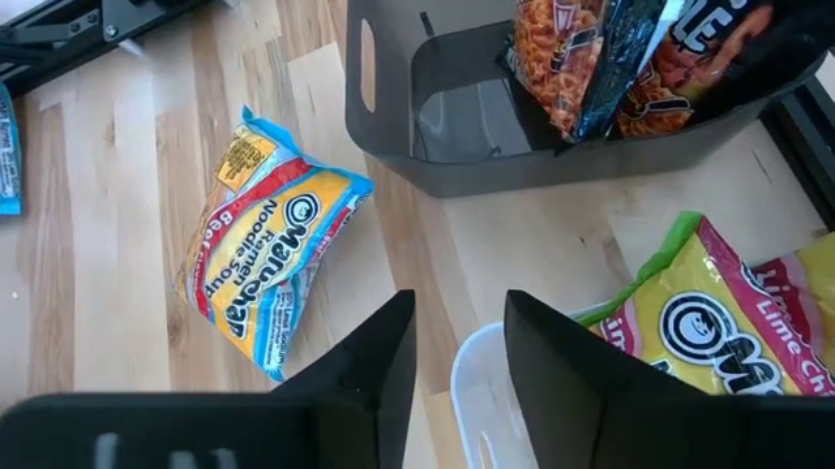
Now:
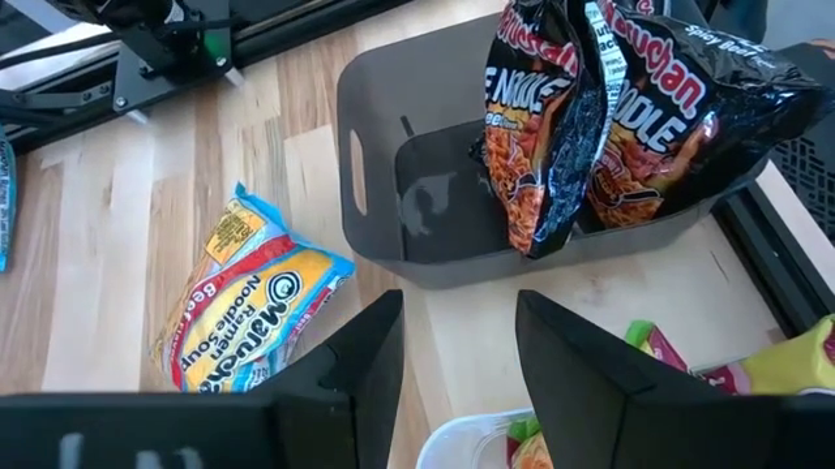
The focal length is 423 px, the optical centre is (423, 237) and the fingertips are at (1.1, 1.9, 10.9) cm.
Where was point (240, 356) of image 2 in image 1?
[263, 280]
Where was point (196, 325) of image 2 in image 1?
[216, 253]
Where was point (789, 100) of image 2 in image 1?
out of view
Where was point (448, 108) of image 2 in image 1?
[475, 8]
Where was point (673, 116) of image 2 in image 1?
[719, 6]
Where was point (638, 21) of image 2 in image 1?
out of view
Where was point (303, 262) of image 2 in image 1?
[319, 183]
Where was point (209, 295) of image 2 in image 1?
[226, 222]
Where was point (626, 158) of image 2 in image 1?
[658, 60]
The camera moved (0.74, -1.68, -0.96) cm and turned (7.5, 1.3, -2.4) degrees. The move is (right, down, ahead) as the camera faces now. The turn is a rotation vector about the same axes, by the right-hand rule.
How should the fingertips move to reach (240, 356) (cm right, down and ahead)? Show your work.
Match in image 1: (263, 280)
Lens distortion: small
Without the rotation = (263, 280) rotated by (-7.5, -1.3, 2.4) degrees = (245, 330)
Parallax in y = 330 − 356 = -26 px
Pixels from centre = 330 − 237 = 93 px
Depth = (focal length × move down − pixels from centre × move ahead) ÷ parallax = (423 × (-1.68) − 93 × (-0.96)) ÷ (-26) = (-710.64 − (-89.28)) ÷ (-26) = -621.36 ÷ (-26) = 23.9 cm
Right of the camera ≈ -10.5 cm
Down from the camera ≈ 6.8 cm
Offset = (right, down, depth) − fingertips = (-10.5, 6.8, 23.9) − (1.1, 1.9, 10.9) = (-11.6, 4.9, 13.0) cm
Between the fingers? no
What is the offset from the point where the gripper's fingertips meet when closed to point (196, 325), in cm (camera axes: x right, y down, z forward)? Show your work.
Match in image 1: (216, 253)
Lens distortion: small
Without the rotation = (216, 253) rotated by (-7.5, -1.3, 2.4) degrees = (200, 300)
Parallax in y = 300 − 325 = -25 px
Pixels from centre = 300 − 237 = 63 px
Depth = (focal length × move down − pixels from centre × move ahead) ÷ parallax = (423 × (-1.68) − 63 × (-0.96)) ÷ (-25) = (-710.64 − (-60.48)) ÷ (-25) = -650.16 ÷ (-25) = 26.0 cm
Right of the camera ≈ -14.2 cm
Down from the camera ≈ 5.4 cm
Offset = (right, down, depth) − fingertips = (-14.2, 5.4, 26.0) − (1.1, 1.9, 10.9) = (-15.3, 3.5, 15.1) cm
Between the fingers? no
